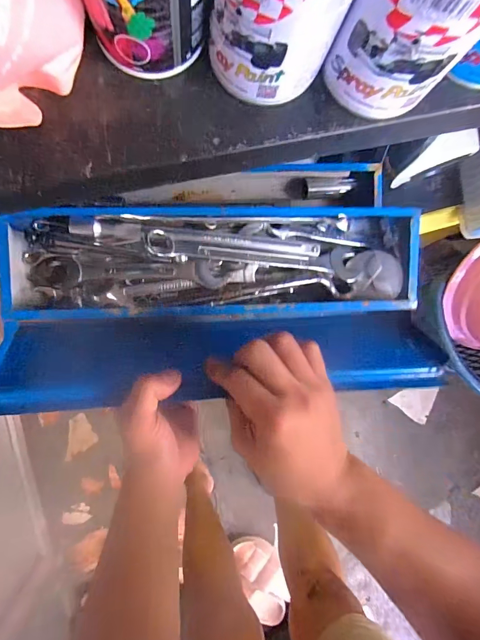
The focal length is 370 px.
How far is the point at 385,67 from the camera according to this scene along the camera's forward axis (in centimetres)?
18.4

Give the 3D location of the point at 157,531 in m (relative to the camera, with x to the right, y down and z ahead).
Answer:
(-0.072, 0.178, 0.302)

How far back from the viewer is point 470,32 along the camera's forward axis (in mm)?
165

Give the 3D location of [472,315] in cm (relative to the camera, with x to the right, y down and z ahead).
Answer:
(47.9, -1.0, 82.3)

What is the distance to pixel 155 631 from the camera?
0.948 feet

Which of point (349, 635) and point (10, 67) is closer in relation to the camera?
point (10, 67)

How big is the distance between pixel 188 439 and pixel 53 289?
0.635 feet

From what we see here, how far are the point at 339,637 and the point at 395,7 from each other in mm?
725

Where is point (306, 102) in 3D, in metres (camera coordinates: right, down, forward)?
(0.037, -0.126, 0.216)

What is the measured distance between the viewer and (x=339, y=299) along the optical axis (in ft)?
1.245

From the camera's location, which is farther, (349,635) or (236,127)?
(349,635)

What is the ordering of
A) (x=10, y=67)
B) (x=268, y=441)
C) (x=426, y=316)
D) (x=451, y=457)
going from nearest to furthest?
(x=10, y=67)
(x=268, y=441)
(x=426, y=316)
(x=451, y=457)

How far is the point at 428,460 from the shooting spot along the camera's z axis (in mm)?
1155

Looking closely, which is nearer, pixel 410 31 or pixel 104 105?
pixel 410 31

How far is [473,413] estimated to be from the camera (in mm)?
1205

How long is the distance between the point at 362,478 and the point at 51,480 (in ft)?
3.311

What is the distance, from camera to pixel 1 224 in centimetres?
29.7

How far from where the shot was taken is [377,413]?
44.36 inches

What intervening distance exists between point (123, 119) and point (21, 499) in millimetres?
1042

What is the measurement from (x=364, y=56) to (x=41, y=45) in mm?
153

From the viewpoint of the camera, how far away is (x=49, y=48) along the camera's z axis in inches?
6.41

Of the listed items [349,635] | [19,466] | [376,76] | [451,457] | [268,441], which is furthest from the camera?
[451,457]

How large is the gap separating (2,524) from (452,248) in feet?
3.900
